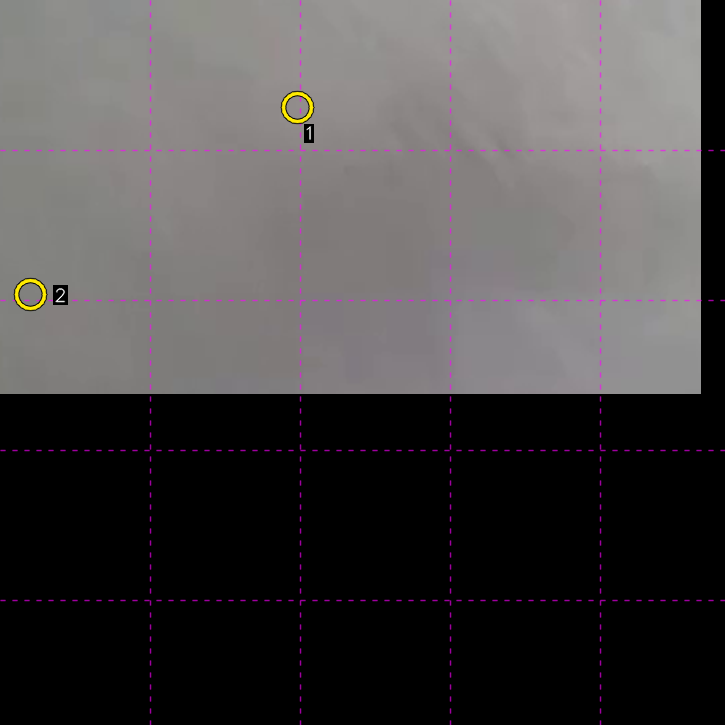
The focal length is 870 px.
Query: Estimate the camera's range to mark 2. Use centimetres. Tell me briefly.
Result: Along the camera's viewing axis, mark 2 is 22.8 cm out.
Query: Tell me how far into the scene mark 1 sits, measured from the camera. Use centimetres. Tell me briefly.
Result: The depth of mark 1 is 21.4 cm.
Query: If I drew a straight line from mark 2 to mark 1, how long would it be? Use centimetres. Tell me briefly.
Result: Mark 2 and mark 1 are 8.8 cm apart.
